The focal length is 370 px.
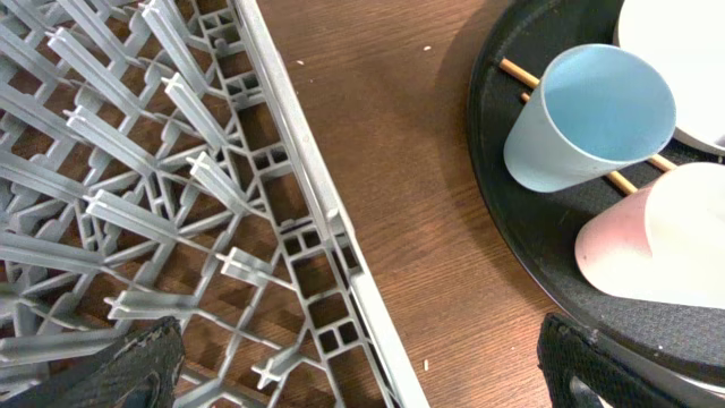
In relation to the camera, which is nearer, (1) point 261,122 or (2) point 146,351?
(2) point 146,351

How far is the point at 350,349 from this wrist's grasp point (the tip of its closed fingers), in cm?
16.5

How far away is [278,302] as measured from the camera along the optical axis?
0.256 meters

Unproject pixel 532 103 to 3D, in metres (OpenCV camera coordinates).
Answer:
(0.100, -0.060, 0.217)

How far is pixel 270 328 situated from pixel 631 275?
22.6 cm

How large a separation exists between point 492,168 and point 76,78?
0.341 meters

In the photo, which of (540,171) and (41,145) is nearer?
(540,171)

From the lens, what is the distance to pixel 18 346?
0.166m

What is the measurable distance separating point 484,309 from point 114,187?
0.281 metres

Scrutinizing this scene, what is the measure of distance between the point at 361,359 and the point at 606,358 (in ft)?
0.647

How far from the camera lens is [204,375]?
238 mm

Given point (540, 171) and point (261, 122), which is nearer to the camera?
point (540, 171)

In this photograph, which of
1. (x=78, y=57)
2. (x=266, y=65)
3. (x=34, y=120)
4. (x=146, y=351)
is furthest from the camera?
(x=34, y=120)

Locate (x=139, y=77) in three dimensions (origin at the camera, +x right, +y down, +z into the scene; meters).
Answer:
(-0.184, -0.105, 0.300)

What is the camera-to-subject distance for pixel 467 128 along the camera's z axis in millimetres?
283

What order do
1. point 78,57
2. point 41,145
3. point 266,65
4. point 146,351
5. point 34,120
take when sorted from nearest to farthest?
point 146,351 < point 266,65 < point 78,57 < point 34,120 < point 41,145

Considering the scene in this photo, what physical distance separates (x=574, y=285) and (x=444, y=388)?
11.8 cm

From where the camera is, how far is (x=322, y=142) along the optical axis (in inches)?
11.54

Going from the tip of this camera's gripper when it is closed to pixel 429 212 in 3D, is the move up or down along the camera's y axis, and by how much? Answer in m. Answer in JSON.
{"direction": "up", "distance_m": 0.028}

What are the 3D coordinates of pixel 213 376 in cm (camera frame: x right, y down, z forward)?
(-9.9, 11.3, 24.1)

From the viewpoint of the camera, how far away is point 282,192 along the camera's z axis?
278mm

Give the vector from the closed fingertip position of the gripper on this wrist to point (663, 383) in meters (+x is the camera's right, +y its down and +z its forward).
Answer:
(0.051, -0.004, -0.035)

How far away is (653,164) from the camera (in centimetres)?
28.8

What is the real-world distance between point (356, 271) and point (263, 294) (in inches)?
4.60

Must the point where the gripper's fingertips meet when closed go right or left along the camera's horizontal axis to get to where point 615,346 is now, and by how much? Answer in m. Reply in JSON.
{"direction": "right", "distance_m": 0.052}

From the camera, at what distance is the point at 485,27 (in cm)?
32.8

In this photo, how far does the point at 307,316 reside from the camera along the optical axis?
0.808ft
